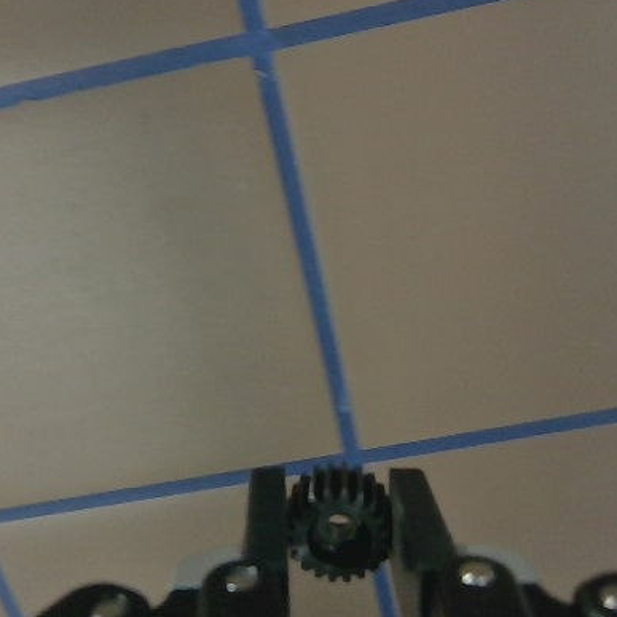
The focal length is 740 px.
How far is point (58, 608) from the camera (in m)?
0.107
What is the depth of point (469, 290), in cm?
38.9
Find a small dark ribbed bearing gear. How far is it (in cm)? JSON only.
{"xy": [337, 507], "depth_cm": 14.9}
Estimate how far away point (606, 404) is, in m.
0.413
